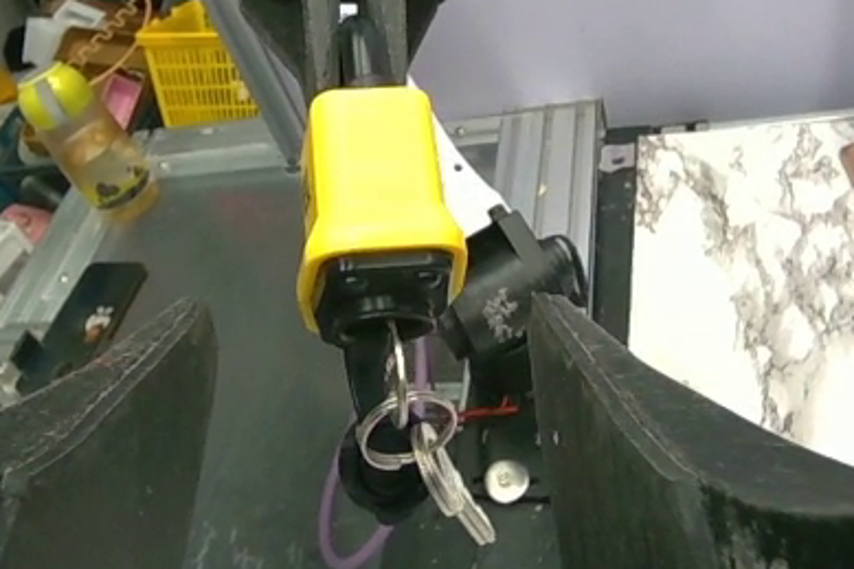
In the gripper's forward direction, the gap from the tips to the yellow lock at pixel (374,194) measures 1.4 centimeters.
